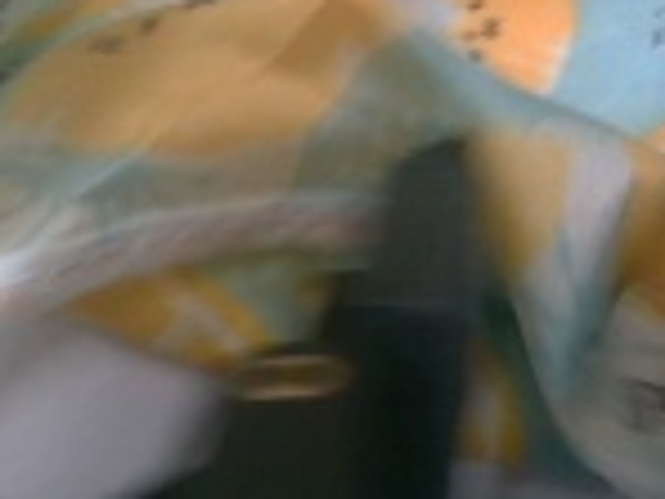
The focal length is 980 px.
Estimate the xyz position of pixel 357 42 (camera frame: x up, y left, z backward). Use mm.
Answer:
(20, -3, -94)

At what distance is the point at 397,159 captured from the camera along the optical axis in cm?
9.1

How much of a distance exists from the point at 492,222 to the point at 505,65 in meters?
0.020

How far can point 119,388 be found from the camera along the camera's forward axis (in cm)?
9.2

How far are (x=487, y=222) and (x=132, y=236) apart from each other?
3.2 centimetres

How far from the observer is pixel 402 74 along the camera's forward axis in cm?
9.4

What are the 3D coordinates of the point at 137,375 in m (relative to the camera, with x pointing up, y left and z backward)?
(-0.011, 0.017, -0.092)

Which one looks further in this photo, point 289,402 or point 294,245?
point 294,245

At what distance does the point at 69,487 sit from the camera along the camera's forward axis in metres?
0.090

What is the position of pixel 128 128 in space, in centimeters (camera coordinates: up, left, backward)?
(1.1, 1.8, -9.2)

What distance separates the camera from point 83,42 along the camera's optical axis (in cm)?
9.6

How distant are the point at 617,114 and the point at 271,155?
0.115 feet

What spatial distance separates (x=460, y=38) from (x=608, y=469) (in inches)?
1.79

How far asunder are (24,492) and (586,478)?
0.159ft

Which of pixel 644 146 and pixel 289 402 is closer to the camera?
pixel 289 402

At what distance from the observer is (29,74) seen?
95 mm

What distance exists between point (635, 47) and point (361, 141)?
0.108ft

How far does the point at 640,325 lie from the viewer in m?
0.087

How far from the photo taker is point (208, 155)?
92 millimetres

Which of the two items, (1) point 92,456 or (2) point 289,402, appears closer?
(2) point 289,402

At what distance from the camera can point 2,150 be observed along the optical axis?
0.094 metres
